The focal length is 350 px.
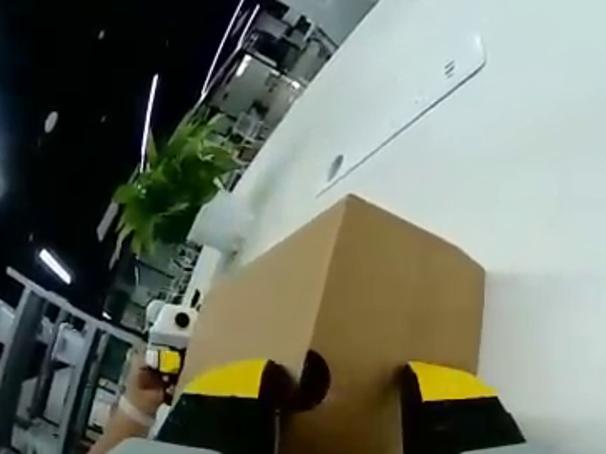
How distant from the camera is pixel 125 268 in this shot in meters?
5.115

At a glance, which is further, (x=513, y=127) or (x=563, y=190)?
(x=513, y=127)

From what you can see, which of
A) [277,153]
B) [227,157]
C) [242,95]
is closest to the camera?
[227,157]

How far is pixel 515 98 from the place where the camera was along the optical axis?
19.7cm

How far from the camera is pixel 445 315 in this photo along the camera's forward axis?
136mm

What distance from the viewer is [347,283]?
12.2 centimetres

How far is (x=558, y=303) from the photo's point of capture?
123mm

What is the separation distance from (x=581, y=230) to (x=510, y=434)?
0.367 feet

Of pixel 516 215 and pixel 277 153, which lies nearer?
pixel 516 215

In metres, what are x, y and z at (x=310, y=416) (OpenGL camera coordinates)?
(0.002, -0.060, -0.100)

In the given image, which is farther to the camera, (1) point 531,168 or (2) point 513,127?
(2) point 513,127

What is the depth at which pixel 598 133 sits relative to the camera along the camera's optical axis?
127mm

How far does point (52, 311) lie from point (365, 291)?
12.935 feet

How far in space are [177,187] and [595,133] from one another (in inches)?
29.95

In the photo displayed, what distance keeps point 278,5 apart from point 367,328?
19.068ft

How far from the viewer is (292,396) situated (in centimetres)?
10.1

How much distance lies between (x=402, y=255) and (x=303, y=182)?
0.450 metres

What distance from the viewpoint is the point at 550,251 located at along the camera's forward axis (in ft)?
0.451

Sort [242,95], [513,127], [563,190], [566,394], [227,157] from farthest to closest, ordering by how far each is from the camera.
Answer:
1. [242,95]
2. [227,157]
3. [513,127]
4. [563,190]
5. [566,394]

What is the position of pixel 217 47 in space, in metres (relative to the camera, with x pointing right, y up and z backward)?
(-1.453, 2.935, -5.105)

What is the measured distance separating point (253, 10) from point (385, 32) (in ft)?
17.722

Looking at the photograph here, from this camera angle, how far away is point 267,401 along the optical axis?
3.69 inches

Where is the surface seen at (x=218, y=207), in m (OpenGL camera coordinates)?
(-0.198, 0.046, -0.808)
